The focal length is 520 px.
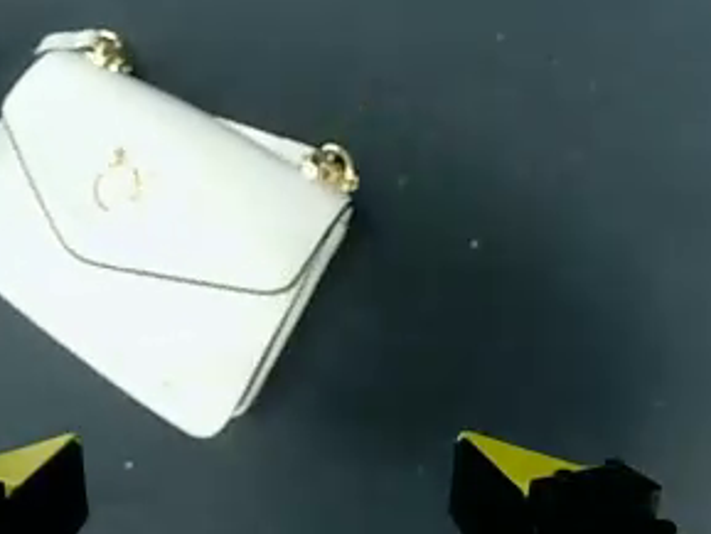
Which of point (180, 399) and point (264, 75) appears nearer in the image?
point (180, 399)

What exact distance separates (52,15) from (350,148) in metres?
0.239

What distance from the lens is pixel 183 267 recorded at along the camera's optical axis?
0.730 ft

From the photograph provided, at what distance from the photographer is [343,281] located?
27.4 cm

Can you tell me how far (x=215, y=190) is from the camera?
0.226 meters

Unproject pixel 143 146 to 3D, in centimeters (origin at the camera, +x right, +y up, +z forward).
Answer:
(-10.0, 5.8, 22.9)

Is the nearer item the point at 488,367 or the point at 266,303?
the point at 266,303

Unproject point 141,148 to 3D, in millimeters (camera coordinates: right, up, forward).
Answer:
(-101, 57, 229)

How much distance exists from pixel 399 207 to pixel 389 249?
0.075 ft

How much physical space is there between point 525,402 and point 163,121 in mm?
236

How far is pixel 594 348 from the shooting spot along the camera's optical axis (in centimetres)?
26.6

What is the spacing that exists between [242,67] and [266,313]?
153mm

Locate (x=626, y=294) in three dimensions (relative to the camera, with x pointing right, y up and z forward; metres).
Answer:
(0.154, -0.016, 0.267)

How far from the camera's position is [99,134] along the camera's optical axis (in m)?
0.230

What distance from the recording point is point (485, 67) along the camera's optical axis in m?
0.279

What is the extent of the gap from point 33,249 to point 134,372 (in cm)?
8.3

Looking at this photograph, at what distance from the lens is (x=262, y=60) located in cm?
28.4

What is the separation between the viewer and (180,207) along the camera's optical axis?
0.225 metres

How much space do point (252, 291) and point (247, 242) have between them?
2.2cm

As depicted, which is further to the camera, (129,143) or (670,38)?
(670,38)

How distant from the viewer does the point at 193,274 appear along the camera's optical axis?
22.2 centimetres
